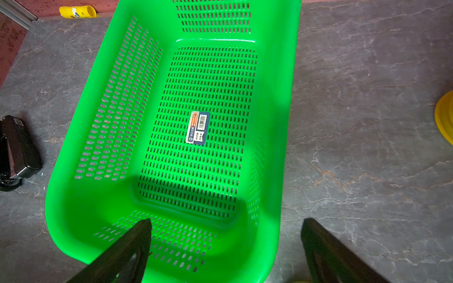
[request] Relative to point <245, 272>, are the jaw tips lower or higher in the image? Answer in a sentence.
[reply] The jaw tips are higher in the image.
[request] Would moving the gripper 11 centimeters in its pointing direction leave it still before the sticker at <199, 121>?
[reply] Yep.
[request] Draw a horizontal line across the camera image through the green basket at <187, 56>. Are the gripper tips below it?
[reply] Yep.
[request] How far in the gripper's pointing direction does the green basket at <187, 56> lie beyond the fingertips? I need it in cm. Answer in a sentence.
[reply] Projected onto the approach axis, the distance from the fingertips to the green basket comes to 28.7 centimeters.
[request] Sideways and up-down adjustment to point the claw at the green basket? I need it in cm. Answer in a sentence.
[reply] The horizontal and vertical correction to target the green basket is 7.4 centimeters left and 8.4 centimeters up.
